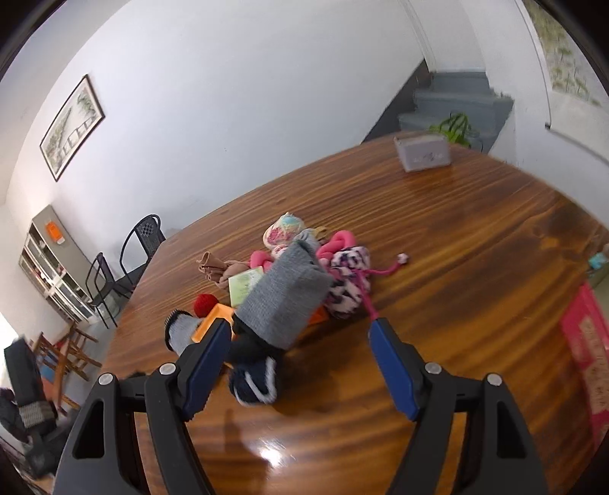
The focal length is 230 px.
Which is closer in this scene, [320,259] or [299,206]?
[320,259]

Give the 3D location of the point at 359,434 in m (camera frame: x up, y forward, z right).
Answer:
(-0.135, 0.139, 0.046)

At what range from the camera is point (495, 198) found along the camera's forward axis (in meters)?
0.26

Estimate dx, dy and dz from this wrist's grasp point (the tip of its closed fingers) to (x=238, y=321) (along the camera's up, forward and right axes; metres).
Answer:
(-0.013, 0.052, -0.051)

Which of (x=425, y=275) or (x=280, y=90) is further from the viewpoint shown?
(x=280, y=90)

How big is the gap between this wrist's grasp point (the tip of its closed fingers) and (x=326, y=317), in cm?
11.4

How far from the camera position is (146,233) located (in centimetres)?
174.5

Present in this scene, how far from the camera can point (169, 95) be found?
1.31m

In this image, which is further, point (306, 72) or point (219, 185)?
point (219, 185)

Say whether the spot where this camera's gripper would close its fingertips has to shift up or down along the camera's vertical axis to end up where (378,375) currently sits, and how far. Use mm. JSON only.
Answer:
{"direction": "down", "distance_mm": 61}

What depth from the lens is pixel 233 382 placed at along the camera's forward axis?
17.9cm

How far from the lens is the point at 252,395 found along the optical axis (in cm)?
15.6

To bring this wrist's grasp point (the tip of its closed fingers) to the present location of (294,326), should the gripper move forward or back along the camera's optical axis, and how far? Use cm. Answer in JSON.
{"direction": "forward", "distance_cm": 4.6}

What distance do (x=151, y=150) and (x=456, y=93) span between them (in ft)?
8.02

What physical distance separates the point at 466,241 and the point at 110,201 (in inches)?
106.48

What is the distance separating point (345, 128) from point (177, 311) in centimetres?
181.1

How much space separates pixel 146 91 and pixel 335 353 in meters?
2.22

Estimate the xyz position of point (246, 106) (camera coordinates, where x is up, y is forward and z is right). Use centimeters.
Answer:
(116.2, 146.5, -40.1)

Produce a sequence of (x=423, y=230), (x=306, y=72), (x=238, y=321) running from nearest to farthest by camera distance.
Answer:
(x=238, y=321), (x=423, y=230), (x=306, y=72)

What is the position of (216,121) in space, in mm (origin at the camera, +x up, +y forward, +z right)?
(1076, 1510, -653)

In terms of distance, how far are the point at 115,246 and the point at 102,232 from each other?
9.76 inches

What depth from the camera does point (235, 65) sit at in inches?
49.09

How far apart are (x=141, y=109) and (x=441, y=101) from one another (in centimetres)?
232.9

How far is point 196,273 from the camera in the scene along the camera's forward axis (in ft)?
1.48

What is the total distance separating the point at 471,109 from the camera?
87.4 cm

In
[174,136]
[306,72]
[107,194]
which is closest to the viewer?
[306,72]

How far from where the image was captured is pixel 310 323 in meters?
0.24
